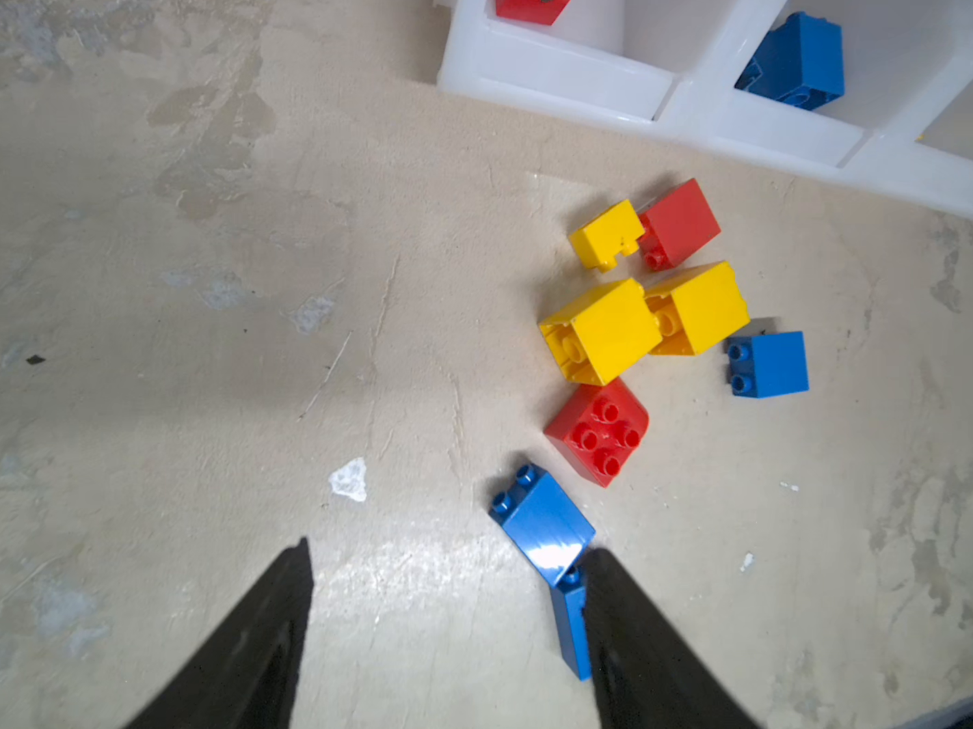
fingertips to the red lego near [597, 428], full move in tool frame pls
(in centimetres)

7.2 centimetres to the right; 5.4 centimetres down; 10.8 centimetres forward

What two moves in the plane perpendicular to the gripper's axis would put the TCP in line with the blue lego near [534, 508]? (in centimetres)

4.1 centimetres to the right; 7.9 centimetres down

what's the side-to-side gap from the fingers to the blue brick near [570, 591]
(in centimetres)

5.8 centimetres to the right

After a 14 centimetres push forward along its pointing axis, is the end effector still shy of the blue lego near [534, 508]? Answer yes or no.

No

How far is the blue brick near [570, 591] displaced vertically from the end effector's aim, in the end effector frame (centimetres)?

11.4 centimetres down

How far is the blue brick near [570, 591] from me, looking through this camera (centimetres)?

21.1 centimetres

